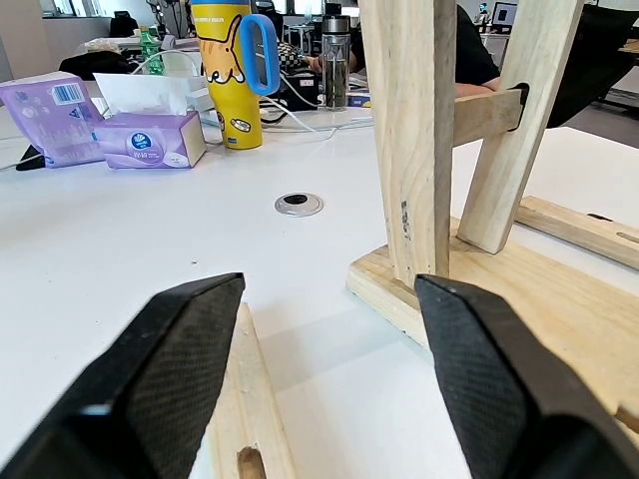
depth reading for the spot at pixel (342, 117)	69.3 cm
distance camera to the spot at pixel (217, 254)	28.1 cm
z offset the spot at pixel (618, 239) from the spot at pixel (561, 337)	8.9 cm
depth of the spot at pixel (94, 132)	44.5 cm
